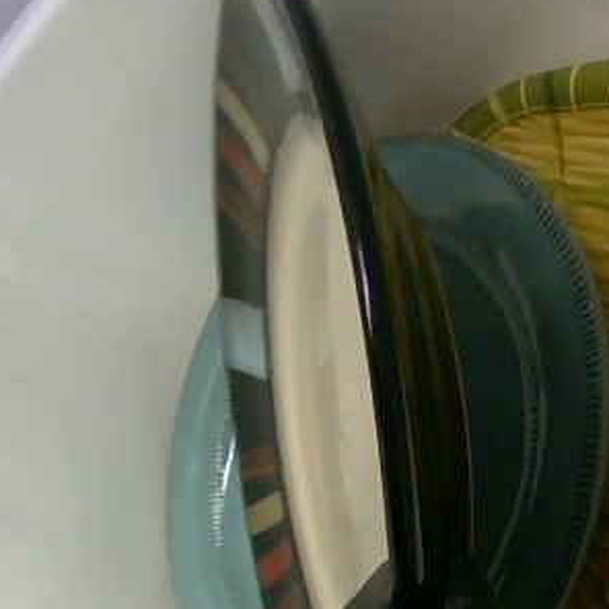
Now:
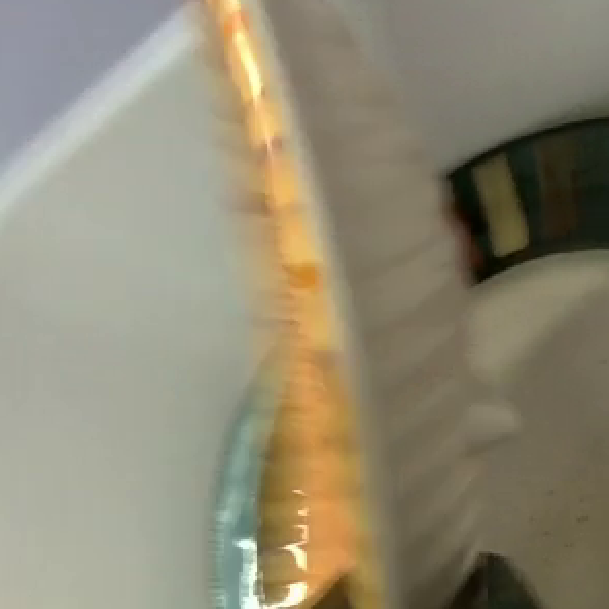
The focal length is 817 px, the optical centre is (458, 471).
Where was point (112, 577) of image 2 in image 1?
[42, 508]
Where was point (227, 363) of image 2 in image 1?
[147, 319]
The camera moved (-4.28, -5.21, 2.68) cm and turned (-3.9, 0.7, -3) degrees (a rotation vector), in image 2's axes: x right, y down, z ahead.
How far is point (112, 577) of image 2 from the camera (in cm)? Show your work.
Same point in image 1: (42, 508)
Lens distortion: small
Without the rotation = (42, 508) rotated by (3.9, -0.7, 3) degrees = (29, 430)
Parallax in y = 430 - 577 = -147 px
Pixels from centre = 430 - 471 = -41 px
Depth = (focal length · move down - pixels from centre · move ahead) / parallax = (817 · (-5.21) - (-41) · 2.68) / (-147) = (-4256.57 - (-109.88)) / (-147) = -4146.69 / (-147) = 28.2 cm
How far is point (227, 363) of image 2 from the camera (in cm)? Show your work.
Same point in image 1: (147, 319)
Lens distortion: small
Without the rotation = (147, 319) rotated by (3.9, -0.7, 3) degrees = (141, 243)
Parallax in y = 243 - 363 = -120 px
Pixels from centre = 243 - 471 = -228 px
Depth = (focal length · move down - pixels from centre · move ahead) / parallax = (817 · (-5.21) - (-228) · 2.68) / (-120) = (-4256.57 - (-611.04)) / (-120) = -3645.53 / (-120) = 30.4 cm
